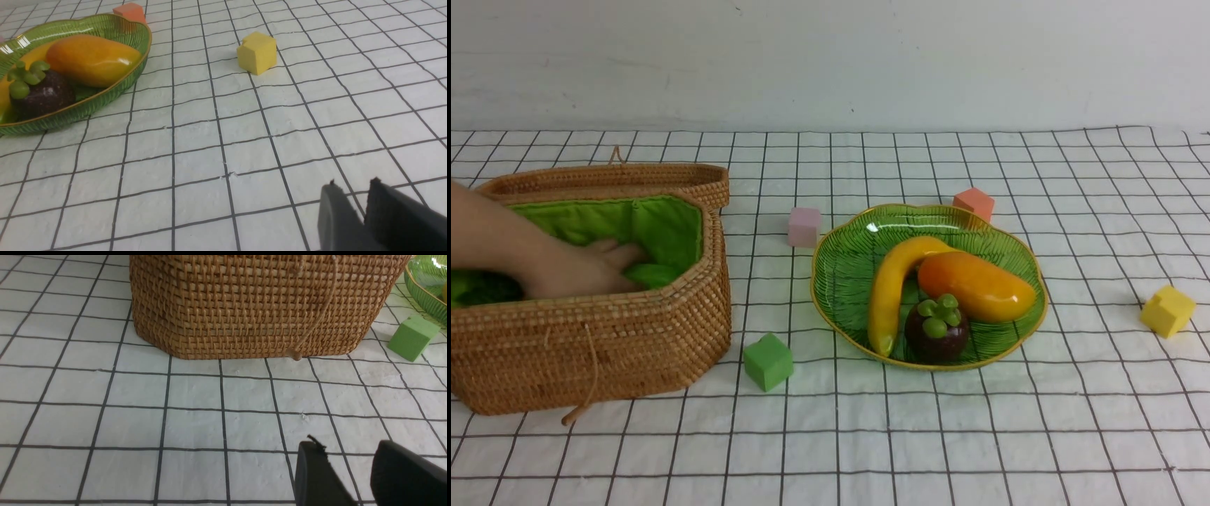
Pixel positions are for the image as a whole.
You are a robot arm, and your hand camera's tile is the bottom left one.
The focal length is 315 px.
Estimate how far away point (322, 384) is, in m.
0.30
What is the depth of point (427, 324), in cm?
34.5
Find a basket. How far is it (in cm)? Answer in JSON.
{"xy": [262, 307], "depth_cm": 27.1}
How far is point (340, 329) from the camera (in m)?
0.31
